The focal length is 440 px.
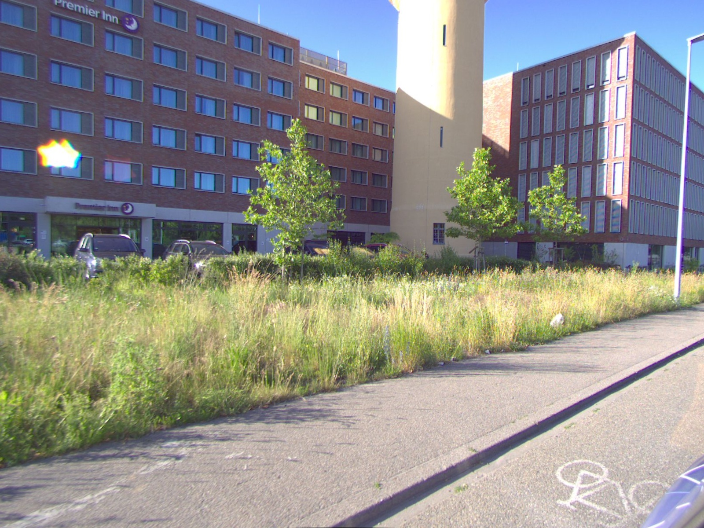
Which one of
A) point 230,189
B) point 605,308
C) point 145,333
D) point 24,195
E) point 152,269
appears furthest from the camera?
point 230,189

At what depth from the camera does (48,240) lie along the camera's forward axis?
29.1 meters

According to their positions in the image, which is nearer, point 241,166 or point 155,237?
point 155,237

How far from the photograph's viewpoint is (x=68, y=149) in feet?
97.2

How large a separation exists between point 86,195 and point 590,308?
32.0 metres

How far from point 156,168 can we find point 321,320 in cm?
3199

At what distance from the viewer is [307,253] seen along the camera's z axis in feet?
52.0

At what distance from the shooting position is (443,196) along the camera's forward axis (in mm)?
39435

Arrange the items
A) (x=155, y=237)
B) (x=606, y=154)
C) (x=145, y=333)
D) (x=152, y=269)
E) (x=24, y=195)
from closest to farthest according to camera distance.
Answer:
1. (x=145, y=333)
2. (x=152, y=269)
3. (x=24, y=195)
4. (x=155, y=237)
5. (x=606, y=154)

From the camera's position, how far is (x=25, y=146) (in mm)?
28135

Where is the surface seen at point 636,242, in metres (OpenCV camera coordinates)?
(26.56, -1.97, 41.23)

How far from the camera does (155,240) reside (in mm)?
33807

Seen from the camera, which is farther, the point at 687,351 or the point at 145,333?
the point at 687,351

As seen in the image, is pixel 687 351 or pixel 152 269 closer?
pixel 687 351

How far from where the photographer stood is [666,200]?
150 ft

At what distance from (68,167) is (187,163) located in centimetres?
819

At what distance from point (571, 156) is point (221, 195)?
112 feet

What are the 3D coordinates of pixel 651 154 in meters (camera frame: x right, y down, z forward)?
(28.91, -10.17, 42.65)

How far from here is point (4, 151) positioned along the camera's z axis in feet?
90.9

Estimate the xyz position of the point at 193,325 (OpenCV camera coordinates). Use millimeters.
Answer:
(-2410, 902, 6592)

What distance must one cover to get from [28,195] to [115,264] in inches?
879

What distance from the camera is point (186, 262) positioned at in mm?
13286

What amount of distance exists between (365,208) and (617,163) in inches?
1012
